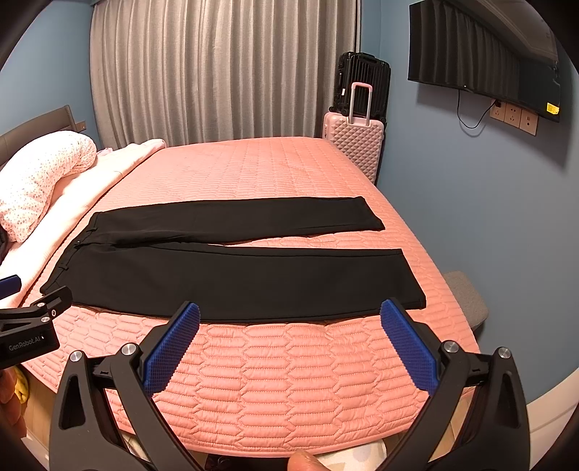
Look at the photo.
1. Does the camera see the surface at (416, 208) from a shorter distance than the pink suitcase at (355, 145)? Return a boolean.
True
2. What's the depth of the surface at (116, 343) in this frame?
27.1 centimeters.
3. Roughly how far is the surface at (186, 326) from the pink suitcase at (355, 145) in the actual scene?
160.7 centimeters or so.
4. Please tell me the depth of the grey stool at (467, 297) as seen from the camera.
Depth: 65.0 centimeters.
